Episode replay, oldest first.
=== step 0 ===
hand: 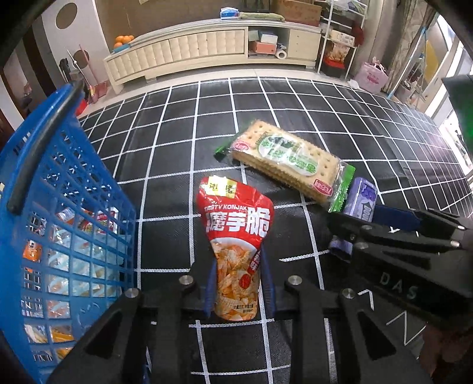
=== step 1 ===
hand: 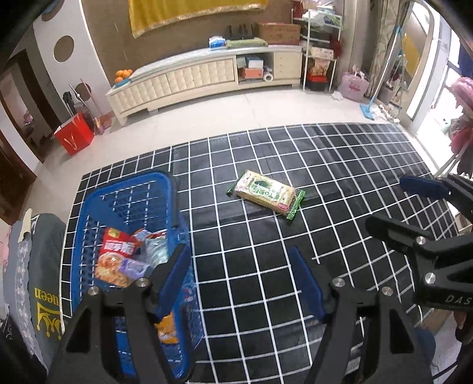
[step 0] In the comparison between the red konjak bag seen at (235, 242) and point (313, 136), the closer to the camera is the red konjak bag seen at (235, 242).
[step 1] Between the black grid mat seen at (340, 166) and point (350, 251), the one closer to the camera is point (350, 251).
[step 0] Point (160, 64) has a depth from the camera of 1001 mm.
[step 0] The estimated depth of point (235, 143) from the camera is 173 mm.
